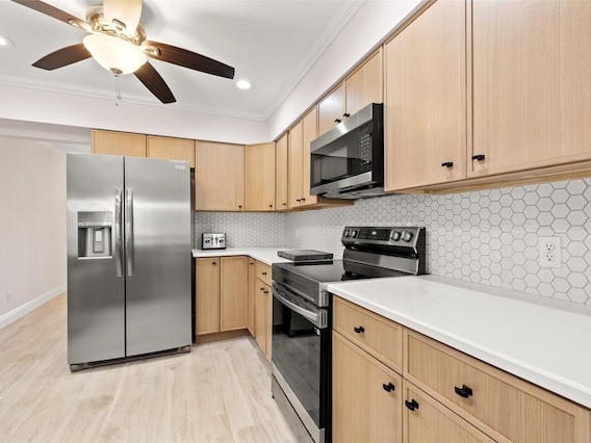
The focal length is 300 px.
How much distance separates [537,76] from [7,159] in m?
5.19

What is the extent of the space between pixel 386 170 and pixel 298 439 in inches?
61.5

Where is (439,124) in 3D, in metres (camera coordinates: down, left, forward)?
(-0.41, -0.61, 1.23)

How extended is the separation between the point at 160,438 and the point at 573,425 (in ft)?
6.35

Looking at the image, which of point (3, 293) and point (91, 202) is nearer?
point (91, 202)

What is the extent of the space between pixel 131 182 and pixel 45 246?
10.7ft

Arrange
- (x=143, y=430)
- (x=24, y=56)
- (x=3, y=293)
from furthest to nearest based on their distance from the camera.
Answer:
(x=3, y=293) → (x=24, y=56) → (x=143, y=430)

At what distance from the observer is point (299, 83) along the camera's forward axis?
2706mm

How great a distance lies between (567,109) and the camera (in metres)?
0.80

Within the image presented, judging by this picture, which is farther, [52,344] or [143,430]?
[52,344]

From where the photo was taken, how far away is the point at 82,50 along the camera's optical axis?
1.93m

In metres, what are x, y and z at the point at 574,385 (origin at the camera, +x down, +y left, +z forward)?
(0.30, -0.50, 0.52)

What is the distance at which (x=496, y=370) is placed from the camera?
67 cm

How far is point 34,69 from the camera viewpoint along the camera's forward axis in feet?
8.69

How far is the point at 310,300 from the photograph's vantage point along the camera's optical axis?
1.51m

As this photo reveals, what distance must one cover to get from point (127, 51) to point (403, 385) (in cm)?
221

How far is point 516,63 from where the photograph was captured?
3.06 feet

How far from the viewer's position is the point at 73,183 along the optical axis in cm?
252

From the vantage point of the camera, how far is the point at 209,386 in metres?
2.26

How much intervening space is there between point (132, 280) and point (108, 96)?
1879 millimetres

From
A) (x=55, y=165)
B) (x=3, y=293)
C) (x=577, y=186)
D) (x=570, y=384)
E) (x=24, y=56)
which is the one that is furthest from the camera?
(x=55, y=165)

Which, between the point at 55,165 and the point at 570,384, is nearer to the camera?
the point at 570,384

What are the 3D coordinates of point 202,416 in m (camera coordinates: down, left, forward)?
(1.23, 0.58, 1.90)
